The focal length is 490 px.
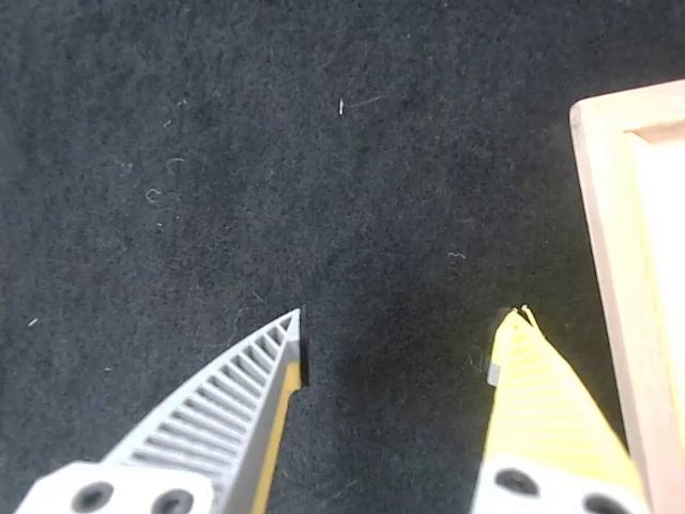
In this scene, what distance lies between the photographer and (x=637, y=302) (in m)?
0.128

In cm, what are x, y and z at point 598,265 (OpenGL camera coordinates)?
(7.2, -0.4, -13.2)

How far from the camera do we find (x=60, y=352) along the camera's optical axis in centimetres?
15.2

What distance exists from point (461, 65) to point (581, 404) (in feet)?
0.306

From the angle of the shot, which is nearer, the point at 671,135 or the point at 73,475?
the point at 73,475

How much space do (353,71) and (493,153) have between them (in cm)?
4.7

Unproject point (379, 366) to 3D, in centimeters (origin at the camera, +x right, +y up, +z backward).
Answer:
(1.4, -3.3, -14.0)

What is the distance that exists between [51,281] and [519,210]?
5.60 inches

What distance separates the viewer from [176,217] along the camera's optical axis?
0.148 m

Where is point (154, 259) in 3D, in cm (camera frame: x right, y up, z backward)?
(-5.4, -0.3, -14.9)

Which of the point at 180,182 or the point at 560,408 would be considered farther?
the point at 180,182

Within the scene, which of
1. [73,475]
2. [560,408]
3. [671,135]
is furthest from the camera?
[671,135]

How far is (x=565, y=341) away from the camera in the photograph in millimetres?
134

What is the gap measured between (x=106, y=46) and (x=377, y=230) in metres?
0.101

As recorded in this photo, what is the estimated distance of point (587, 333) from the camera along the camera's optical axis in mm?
134

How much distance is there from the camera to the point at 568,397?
10.0 centimetres

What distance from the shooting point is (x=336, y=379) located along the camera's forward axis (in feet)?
0.464

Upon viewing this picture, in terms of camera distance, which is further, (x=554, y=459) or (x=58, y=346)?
(x=58, y=346)

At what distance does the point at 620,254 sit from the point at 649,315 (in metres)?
0.017

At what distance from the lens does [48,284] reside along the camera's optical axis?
153mm

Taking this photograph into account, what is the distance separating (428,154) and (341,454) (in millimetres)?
90

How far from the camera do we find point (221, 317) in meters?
0.146

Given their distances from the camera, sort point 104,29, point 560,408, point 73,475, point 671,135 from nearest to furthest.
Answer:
1. point 73,475
2. point 560,408
3. point 671,135
4. point 104,29
